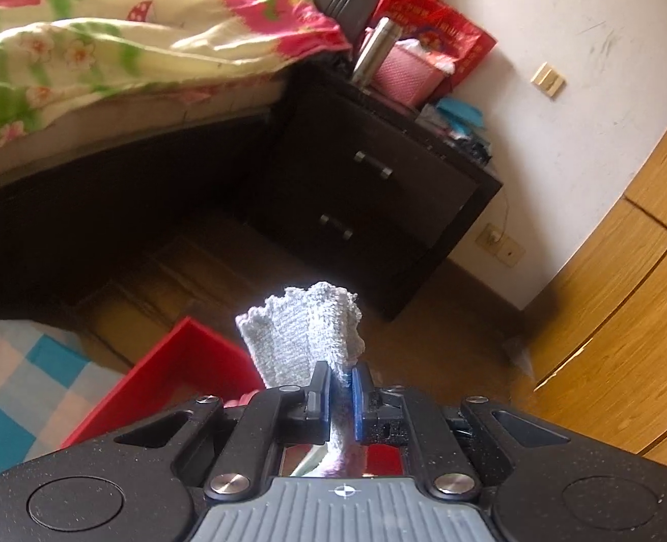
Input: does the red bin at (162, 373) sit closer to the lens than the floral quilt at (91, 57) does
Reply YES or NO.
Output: YES
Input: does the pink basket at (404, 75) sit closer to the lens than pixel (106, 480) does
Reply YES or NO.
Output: NO
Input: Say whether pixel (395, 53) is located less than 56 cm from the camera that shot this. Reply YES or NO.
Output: NO
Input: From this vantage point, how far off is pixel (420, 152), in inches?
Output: 30.9 in, roughly.
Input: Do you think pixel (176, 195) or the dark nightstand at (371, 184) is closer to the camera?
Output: Going with pixel (176, 195).
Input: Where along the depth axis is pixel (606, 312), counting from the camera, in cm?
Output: 78.8 cm or so.
